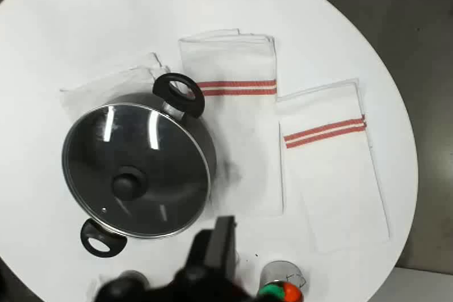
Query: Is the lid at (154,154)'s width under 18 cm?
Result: No.
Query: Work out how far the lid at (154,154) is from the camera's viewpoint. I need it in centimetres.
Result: 65.3 cm.
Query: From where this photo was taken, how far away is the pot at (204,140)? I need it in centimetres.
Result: 68.6 cm.
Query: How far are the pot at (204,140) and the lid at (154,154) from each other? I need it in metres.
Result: 0.083 m.
